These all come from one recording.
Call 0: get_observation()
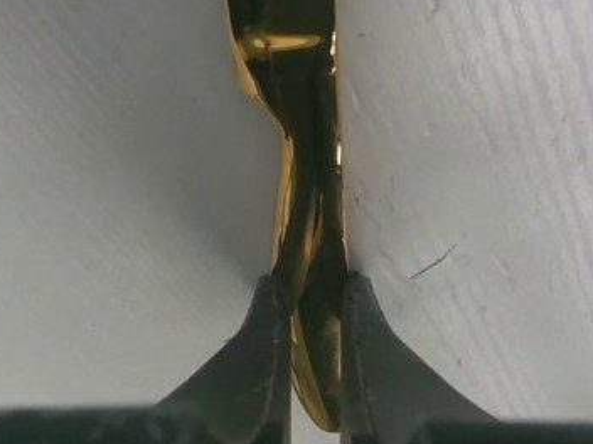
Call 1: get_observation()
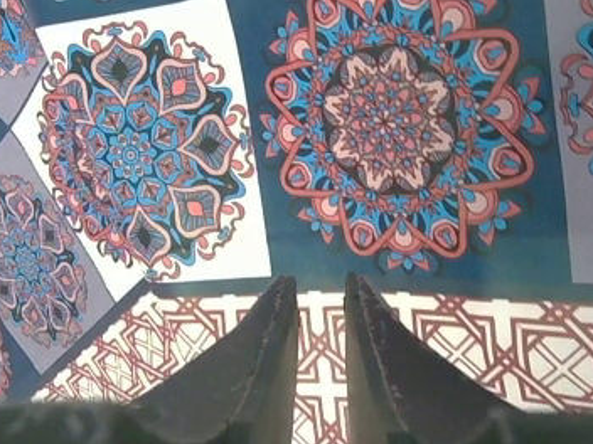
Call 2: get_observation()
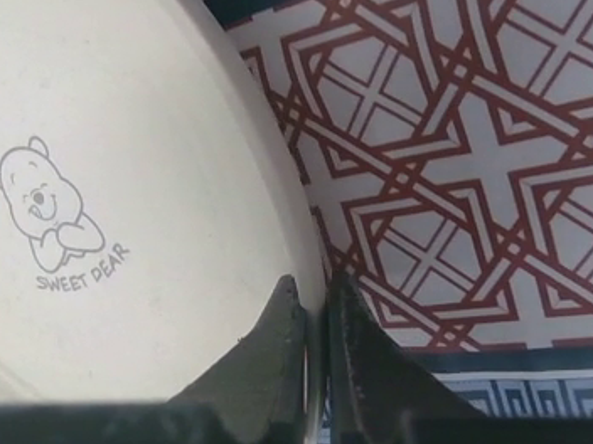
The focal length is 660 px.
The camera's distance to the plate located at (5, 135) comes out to eighteen centimetres.
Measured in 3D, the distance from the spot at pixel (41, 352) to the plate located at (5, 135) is seven centimetres.
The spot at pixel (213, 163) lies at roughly fifteen centimetres from the camera.
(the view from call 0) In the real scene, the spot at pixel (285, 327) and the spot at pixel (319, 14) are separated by five centimetres, point to point.
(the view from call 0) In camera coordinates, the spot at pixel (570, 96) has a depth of twelve centimetres.
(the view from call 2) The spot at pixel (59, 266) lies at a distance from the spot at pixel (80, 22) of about seven centimetres.
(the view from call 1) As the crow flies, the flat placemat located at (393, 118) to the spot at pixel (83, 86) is fourteen centimetres.
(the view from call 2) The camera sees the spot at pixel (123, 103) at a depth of fifteen centimetres.
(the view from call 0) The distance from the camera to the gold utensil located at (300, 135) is twelve centimetres.
